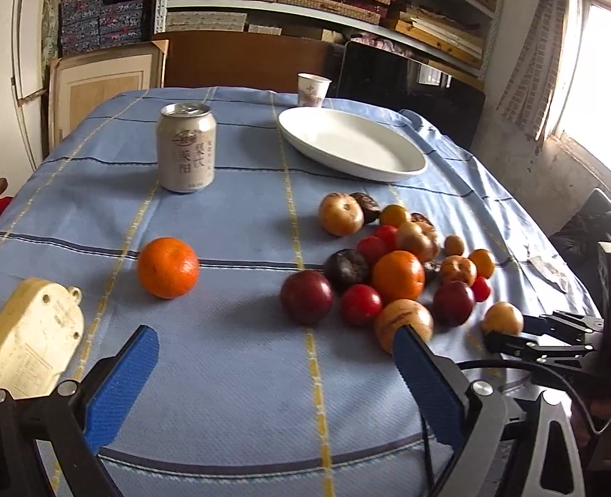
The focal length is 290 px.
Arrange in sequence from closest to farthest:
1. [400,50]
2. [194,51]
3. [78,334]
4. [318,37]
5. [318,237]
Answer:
[78,334]
[318,237]
[194,51]
[318,37]
[400,50]

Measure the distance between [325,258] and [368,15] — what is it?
4.885ft

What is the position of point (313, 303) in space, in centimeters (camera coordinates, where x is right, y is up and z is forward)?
(0.6, -3.7, 19.2)

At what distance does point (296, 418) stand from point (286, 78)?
4.762 feet

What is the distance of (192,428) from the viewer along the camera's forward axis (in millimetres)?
129

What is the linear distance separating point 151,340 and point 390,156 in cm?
49.2

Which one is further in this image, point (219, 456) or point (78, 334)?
point (78, 334)

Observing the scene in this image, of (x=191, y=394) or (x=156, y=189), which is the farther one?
(x=156, y=189)

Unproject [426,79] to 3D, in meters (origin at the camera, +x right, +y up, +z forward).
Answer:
(0.688, 0.911, 1.267)

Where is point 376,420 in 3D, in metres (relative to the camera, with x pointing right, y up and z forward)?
(0.047, -0.106, 0.152)

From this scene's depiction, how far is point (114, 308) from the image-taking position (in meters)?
0.175

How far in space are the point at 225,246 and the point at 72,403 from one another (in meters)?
0.206

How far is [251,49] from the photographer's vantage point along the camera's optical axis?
3.665ft

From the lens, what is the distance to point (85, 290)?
0.176 m

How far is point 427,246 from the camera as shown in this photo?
239 mm

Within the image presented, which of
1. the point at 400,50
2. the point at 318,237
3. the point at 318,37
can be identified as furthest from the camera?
the point at 400,50

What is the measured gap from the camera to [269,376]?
16.7 centimetres

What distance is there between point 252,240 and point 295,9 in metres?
1.381

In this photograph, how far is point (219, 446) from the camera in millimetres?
125

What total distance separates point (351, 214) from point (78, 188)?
1.033 feet

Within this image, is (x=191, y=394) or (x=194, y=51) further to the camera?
(x=194, y=51)

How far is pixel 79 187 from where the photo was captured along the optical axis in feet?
0.839

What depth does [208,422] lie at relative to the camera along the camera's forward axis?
0.441 ft
